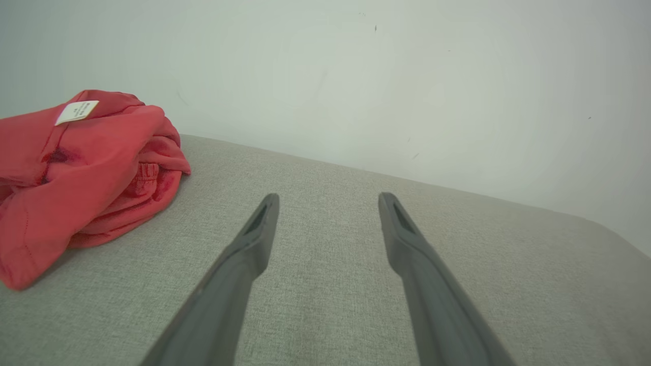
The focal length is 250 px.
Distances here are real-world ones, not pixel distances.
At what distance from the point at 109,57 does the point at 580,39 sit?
105.1 cm

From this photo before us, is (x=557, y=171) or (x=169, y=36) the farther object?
(x=557, y=171)

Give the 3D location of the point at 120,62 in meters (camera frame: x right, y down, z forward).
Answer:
(-0.476, -0.307, 0.542)

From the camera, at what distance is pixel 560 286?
29.7 cm

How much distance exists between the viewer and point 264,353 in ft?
0.59

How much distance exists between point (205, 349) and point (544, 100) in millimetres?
787

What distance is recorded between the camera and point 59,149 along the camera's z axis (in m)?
0.21

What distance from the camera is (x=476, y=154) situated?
2.072ft

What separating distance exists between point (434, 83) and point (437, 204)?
1.021 ft

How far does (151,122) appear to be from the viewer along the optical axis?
263 mm

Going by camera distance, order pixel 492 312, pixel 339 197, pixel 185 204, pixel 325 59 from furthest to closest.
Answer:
pixel 325 59 → pixel 339 197 → pixel 185 204 → pixel 492 312

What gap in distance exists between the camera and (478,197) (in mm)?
480

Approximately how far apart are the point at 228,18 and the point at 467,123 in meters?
0.59

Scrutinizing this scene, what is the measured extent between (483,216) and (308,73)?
1.503 feet

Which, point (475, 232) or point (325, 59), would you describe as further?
point (325, 59)

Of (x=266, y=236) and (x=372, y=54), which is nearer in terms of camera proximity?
(x=266, y=236)

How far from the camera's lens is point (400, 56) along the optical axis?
526mm

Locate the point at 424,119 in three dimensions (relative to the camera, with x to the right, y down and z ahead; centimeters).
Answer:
(23.9, -18.3, 59.2)

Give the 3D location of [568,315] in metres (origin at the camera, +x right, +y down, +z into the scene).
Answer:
(0.274, 0.137, 0.261)

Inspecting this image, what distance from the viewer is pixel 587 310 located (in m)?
0.27

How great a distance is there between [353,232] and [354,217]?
0.03m

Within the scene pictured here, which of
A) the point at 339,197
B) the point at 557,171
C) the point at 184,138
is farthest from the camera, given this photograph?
the point at 557,171

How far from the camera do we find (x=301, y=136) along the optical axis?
62.2cm
